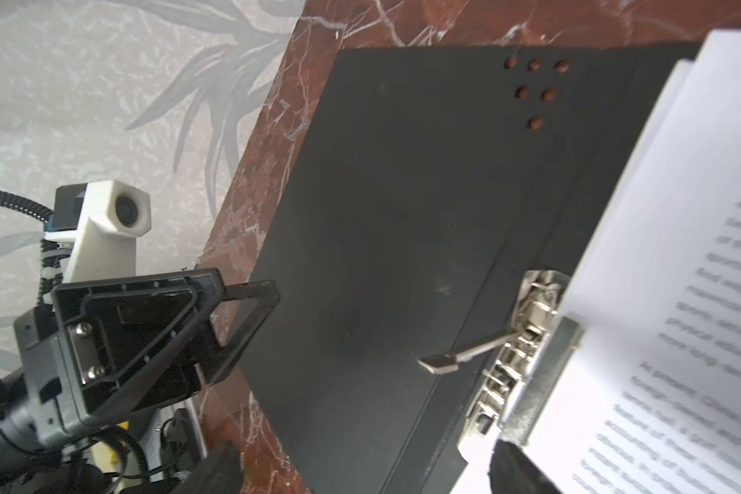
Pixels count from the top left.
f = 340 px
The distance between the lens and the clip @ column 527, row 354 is seventeen centimetres.
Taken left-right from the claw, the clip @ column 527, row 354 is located eight centimetres right.
